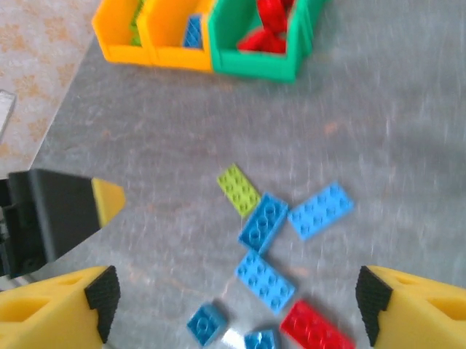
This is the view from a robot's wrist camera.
Is the blue brick at pixel 265,280's width under 8cm?
=> Yes
How long is the blue brick at pixel 265,280 from one end to the other?
=> About 6.3cm
